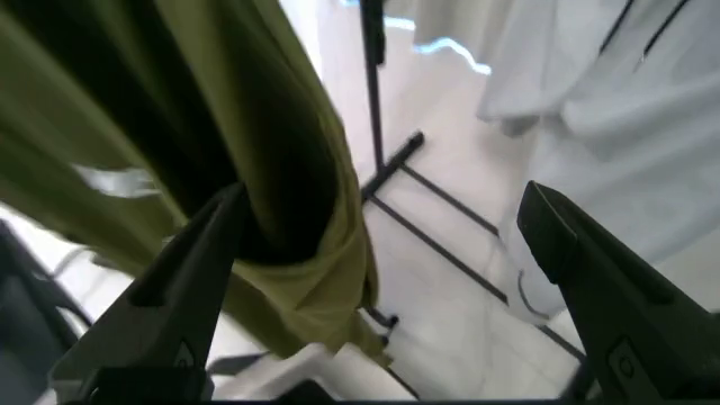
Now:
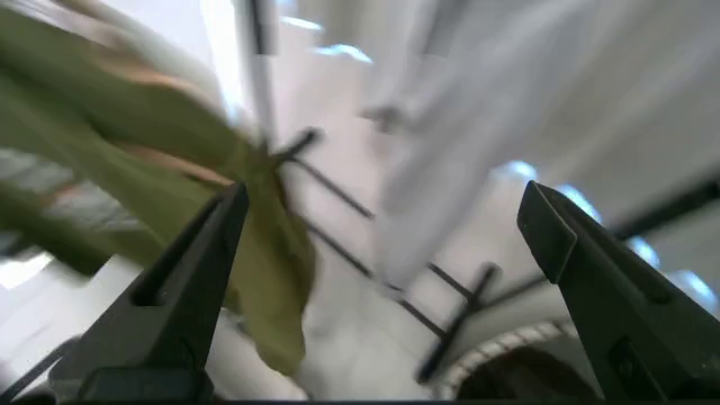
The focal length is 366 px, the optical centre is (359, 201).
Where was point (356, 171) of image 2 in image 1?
[469, 176]
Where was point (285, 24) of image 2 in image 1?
hidden
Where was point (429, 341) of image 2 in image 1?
[572, 368]
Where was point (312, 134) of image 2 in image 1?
[420, 139]
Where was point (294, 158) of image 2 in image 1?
[403, 166]
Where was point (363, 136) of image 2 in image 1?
[475, 137]
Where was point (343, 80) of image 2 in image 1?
[446, 77]
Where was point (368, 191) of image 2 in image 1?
[484, 197]
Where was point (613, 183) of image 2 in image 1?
out of view
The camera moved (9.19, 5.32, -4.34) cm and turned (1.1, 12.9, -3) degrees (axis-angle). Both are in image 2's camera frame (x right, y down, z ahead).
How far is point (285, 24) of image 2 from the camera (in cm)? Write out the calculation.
Match in image 1: hidden, so can't triangulate
Depth by eye: about 147.3 cm
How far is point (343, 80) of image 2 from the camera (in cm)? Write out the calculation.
Match in image 1: (446, 77)
Lens distortion: small
Corrected for the turn = (446, 77) rotated by (-1.1, -12.9, 3) degrees = (368, 91)
Disparity in x = 368 - 343 = 25 px
Pixels from centre = 368 - 359 = 9 px
Depth = (focal length * move right - pixels from centre * move ahead) / disparity = (366 * 9.19 - 9 * (-4.34)) / 25 = (3363.54 - (-39.06)) / 25 = 3402.6 / 25 = 136.1 cm
